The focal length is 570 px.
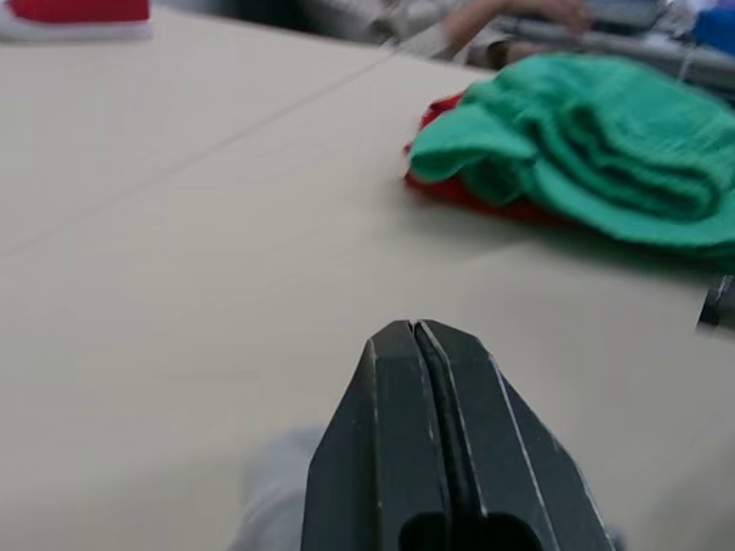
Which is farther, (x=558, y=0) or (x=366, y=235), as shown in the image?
(x=558, y=0)

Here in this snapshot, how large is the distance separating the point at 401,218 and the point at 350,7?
2.366 ft

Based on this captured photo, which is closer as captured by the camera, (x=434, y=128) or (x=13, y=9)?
(x=434, y=128)

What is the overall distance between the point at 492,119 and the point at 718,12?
0.816 m

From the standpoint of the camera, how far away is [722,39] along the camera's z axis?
3.012ft

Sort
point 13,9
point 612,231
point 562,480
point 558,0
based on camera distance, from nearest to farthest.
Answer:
point 562,480, point 612,231, point 13,9, point 558,0

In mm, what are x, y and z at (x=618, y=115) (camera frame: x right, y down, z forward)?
(164, -105, 375)

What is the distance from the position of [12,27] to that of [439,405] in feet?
2.340

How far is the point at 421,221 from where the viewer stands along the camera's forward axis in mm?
348

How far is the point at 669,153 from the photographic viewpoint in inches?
13.65

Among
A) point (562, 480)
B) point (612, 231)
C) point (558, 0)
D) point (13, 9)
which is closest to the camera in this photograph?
point (562, 480)

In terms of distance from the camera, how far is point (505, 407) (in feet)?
0.224

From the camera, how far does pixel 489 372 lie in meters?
0.073

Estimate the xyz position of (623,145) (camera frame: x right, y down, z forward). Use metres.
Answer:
(0.154, -0.078, 0.343)

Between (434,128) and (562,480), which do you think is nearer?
(562,480)

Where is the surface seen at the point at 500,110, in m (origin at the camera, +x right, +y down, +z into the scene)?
(0.084, -0.104, 0.362)

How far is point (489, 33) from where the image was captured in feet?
3.000

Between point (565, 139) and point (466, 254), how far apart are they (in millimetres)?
103

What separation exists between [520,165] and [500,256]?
5.3cm

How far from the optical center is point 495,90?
0.376m

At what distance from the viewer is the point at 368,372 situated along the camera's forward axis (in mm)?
74

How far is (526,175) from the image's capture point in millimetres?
322
